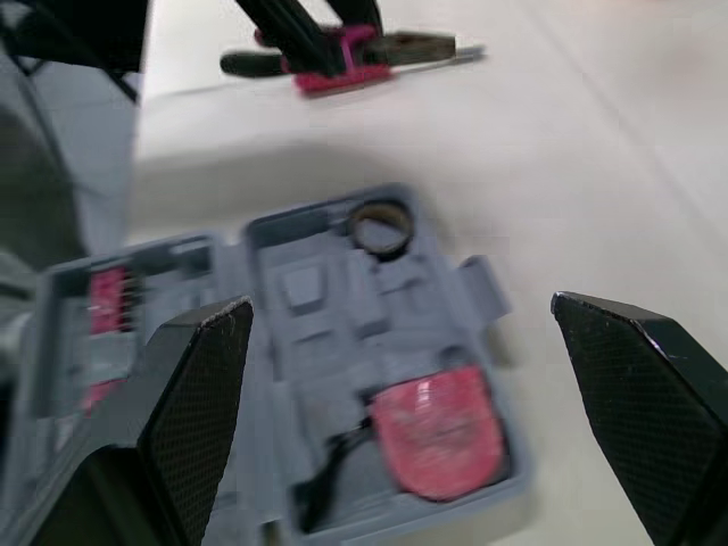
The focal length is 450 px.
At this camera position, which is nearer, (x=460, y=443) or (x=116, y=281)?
(x=460, y=443)

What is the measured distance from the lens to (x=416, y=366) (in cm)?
24.0

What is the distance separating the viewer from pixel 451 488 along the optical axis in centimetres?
20.3

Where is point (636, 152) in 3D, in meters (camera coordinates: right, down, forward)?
(0.204, -0.090, 0.334)

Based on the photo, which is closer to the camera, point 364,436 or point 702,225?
point 364,436

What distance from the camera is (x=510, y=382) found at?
0.25 metres

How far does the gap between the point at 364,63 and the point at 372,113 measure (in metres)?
0.10

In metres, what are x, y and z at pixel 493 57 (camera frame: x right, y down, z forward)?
(0.115, -0.197, 0.405)

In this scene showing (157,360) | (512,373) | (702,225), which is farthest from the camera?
(702,225)

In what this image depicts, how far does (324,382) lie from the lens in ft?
0.80

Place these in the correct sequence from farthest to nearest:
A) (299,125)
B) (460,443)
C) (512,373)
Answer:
1. (299,125)
2. (512,373)
3. (460,443)

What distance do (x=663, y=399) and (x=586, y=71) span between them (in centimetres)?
40.7

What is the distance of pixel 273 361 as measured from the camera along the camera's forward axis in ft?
0.82

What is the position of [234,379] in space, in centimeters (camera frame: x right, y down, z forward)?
(-2.7, 2.1, 8.9)

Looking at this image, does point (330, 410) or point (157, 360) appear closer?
point (157, 360)

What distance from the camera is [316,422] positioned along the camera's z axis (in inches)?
9.12

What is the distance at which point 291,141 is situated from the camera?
1.178 feet

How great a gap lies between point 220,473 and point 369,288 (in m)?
0.19

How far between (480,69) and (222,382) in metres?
0.40

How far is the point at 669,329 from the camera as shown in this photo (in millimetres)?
73

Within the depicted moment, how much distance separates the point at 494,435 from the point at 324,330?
109 millimetres

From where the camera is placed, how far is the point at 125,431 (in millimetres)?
56

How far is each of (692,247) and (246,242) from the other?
0.952ft
